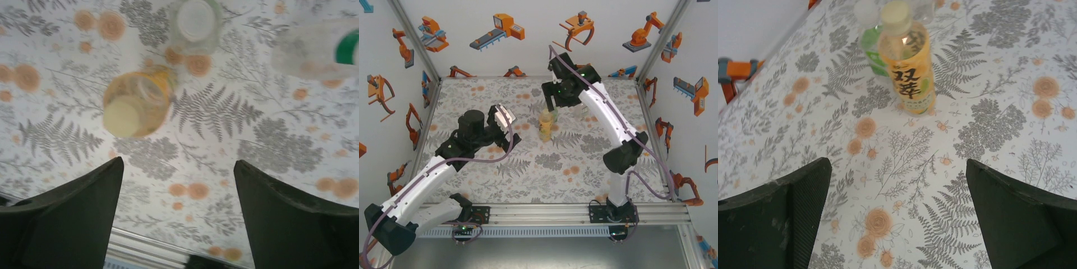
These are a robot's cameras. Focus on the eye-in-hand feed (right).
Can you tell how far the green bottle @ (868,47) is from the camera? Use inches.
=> 13.8 in
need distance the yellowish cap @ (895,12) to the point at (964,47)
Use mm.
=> 253 mm
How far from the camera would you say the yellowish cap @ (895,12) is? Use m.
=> 0.221 m
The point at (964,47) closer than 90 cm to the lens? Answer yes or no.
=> yes
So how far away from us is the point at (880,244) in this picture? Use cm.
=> 35.4 cm
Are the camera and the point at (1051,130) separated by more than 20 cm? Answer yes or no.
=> yes
